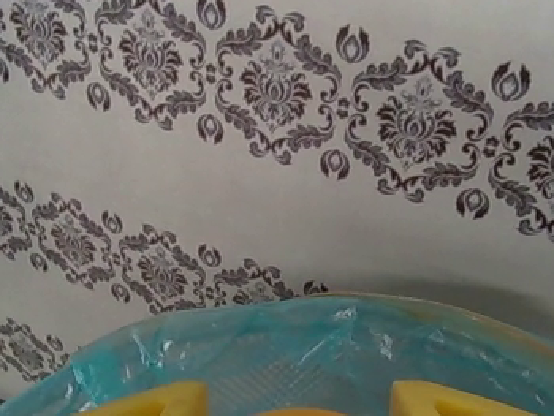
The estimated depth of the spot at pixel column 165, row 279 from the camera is 35.7 cm.
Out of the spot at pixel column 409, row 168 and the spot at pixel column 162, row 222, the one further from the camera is the spot at pixel column 162, row 222.
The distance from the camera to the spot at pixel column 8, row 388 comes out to 51.1 cm.
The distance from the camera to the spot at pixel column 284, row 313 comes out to 23.3 cm.
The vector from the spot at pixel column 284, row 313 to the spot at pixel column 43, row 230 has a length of 20.3 cm.
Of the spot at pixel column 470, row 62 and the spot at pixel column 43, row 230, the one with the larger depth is the spot at pixel column 43, row 230.
